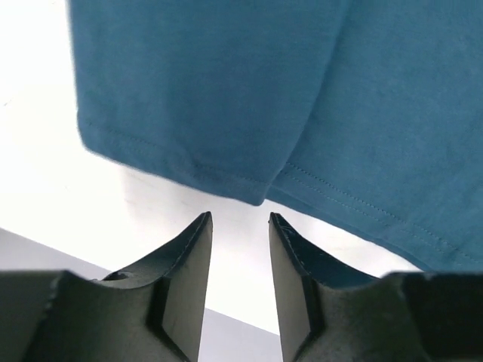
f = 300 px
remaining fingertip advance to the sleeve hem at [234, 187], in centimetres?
Around 2.5 cm to go.
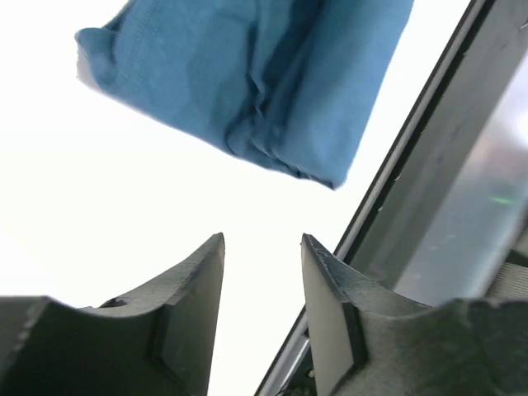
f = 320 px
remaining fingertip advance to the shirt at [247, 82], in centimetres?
Around 10.1 cm to go.
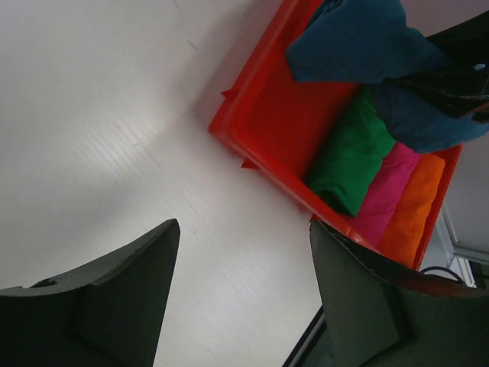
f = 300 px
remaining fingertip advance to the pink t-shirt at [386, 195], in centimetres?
Around 20.5 cm to go.
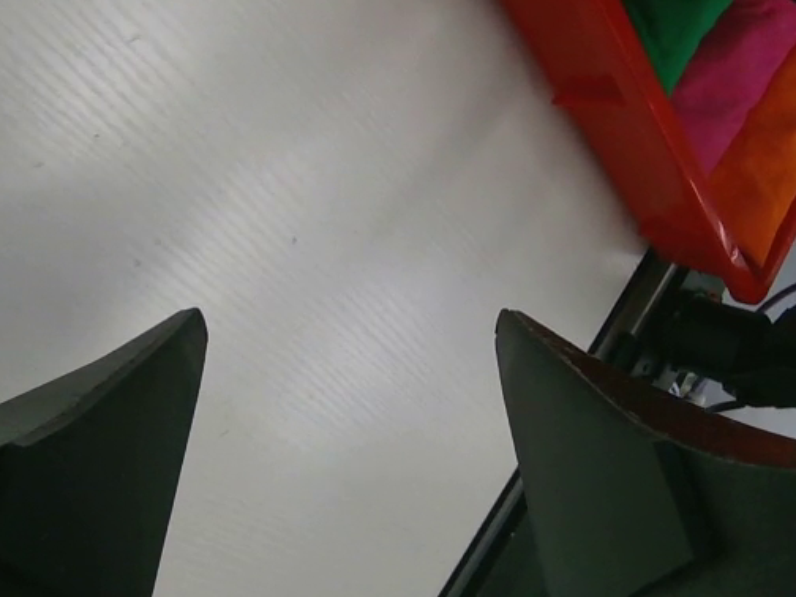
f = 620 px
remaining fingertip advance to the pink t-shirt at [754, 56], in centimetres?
Around 27.8 cm to go.
